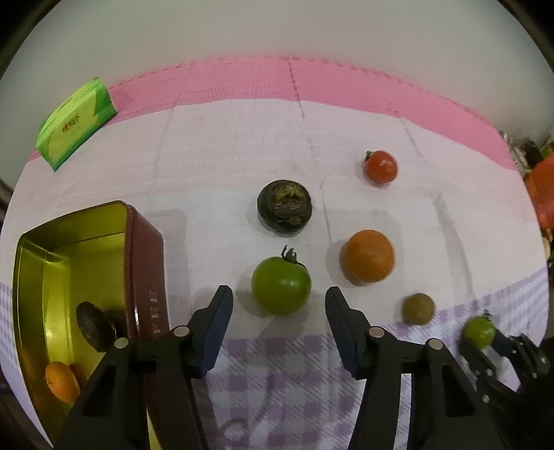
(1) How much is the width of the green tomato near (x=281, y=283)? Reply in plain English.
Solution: Something like 0.034 m.
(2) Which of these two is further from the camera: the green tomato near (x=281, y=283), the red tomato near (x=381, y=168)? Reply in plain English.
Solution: The red tomato is further away.
